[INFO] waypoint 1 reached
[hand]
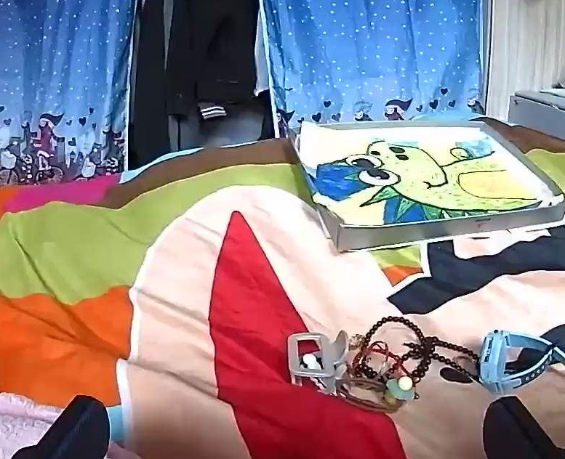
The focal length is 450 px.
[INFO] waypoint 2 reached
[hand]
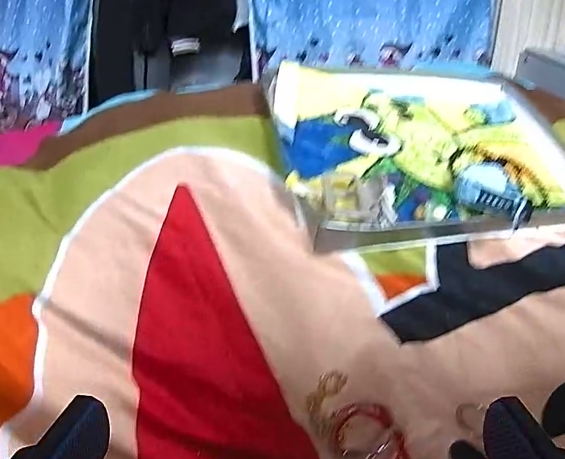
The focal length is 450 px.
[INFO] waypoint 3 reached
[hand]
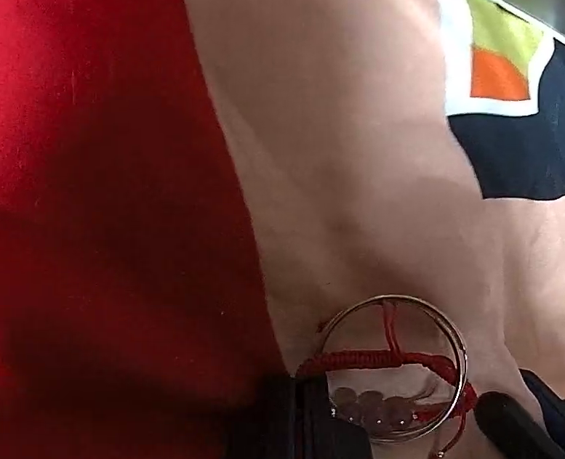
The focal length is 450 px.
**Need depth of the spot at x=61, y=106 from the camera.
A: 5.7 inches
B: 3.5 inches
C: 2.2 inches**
B

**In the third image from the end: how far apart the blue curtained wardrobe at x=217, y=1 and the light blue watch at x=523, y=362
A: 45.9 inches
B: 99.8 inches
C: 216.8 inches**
A

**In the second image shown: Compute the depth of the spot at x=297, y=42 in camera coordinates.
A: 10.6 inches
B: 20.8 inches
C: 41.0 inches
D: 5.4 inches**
C

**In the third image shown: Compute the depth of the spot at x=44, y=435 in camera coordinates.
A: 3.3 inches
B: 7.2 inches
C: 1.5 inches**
A

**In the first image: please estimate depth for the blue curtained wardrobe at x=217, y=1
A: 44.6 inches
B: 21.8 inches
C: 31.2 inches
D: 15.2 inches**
A

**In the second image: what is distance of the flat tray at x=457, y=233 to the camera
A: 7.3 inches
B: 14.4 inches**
B

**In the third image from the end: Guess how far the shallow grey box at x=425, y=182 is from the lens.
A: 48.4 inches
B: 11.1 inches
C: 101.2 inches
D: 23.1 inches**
D

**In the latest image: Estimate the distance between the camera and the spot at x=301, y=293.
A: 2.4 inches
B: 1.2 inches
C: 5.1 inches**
C

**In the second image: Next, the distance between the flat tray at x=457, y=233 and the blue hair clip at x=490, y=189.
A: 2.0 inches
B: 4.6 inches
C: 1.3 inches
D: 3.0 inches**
A

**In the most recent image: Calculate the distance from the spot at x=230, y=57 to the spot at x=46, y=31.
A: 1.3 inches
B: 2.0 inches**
B

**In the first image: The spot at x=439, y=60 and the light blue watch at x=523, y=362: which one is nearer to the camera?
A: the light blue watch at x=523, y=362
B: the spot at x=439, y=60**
A

